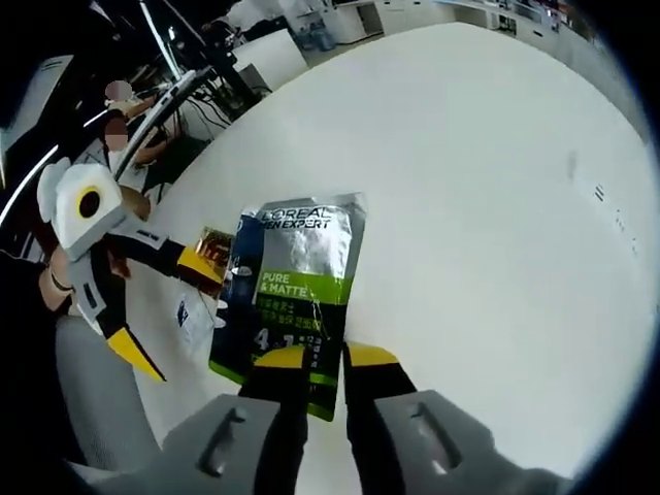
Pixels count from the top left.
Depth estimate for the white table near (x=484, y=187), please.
12.3 centimeters
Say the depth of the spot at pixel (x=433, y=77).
18.9 centimeters
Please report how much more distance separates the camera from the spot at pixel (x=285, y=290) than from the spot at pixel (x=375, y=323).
2.8 centimeters
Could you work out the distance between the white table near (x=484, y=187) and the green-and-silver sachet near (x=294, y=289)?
15.5 centimeters
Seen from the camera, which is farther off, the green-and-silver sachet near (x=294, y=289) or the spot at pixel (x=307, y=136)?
The spot at pixel (x=307, y=136)
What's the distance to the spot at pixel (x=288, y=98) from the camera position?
27.6 centimeters
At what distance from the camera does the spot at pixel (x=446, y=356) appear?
9.7 centimeters
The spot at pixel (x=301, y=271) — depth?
14.9 centimeters
